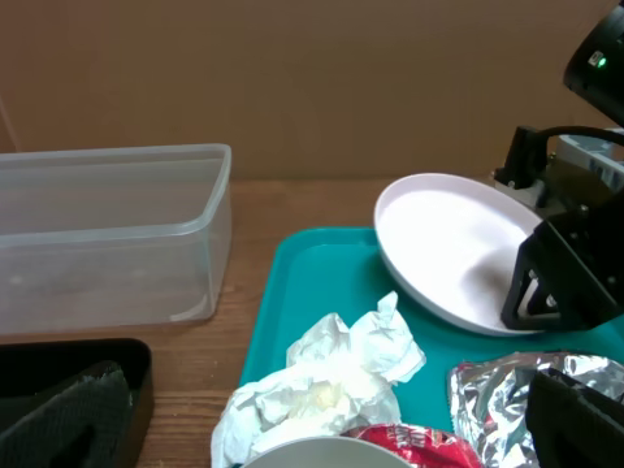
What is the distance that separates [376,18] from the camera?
1.713ft

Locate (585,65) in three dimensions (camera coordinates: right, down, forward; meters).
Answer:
(0.151, -0.093, 0.224)

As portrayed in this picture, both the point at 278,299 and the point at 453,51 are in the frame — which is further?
the point at 453,51

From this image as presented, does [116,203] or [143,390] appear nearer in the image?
[143,390]

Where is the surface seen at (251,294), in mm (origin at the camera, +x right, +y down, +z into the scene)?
(-56, 56, 397)

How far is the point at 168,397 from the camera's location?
300mm

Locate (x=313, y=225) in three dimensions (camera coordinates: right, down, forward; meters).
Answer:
(0.003, -0.010, 0.506)

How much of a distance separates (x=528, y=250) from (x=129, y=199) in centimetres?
40.1

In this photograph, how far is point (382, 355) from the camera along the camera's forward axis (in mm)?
242

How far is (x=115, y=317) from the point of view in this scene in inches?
14.18

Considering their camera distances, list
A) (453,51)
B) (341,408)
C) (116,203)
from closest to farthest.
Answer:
(341,408) < (116,203) < (453,51)

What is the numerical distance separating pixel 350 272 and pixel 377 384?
0.18 metres

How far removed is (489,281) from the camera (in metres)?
0.36

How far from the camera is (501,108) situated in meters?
0.57

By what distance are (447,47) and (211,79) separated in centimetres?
31.4

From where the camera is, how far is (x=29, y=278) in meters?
0.33

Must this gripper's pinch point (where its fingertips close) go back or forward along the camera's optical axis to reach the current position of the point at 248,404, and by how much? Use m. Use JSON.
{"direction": "forward", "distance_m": 0.152}

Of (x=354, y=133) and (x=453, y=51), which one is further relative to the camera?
(x=354, y=133)

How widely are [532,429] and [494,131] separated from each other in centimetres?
56.5

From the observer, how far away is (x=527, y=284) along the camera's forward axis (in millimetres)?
297

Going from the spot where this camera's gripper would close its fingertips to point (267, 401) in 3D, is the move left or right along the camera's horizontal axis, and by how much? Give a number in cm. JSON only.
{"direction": "left", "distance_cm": 2.9}

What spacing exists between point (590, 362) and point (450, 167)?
40.0 cm

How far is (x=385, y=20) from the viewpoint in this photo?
0.52m

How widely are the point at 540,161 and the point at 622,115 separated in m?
0.08

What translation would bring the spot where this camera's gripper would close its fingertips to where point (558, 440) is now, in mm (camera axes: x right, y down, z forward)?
(46, 7, -13)

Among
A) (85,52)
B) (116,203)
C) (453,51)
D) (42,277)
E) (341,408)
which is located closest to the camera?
(341,408)

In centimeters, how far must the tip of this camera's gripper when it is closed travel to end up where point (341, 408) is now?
15.7
